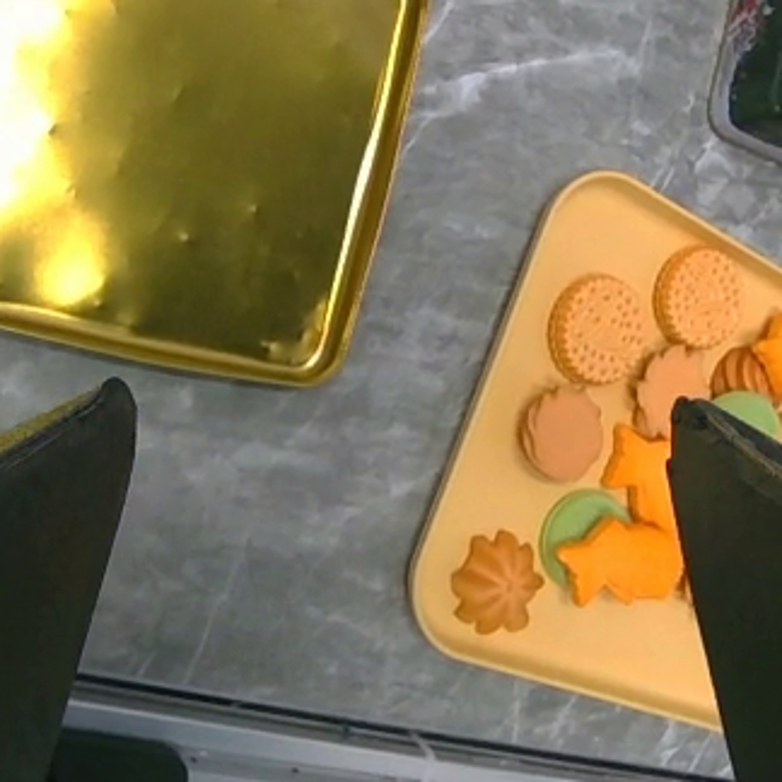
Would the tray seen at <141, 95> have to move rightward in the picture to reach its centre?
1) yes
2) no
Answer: 1
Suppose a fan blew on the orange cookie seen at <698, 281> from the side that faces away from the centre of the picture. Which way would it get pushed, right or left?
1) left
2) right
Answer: 1
